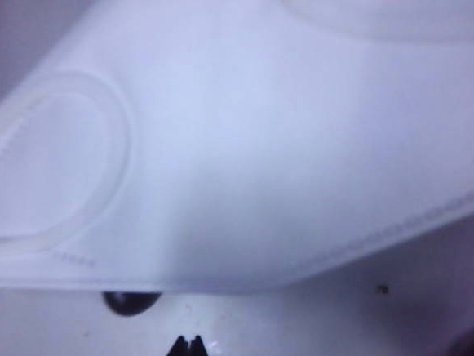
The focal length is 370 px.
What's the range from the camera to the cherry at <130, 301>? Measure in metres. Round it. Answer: 0.11
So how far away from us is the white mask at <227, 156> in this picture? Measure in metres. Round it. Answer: 0.12
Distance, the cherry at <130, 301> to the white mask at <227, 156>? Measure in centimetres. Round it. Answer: 5
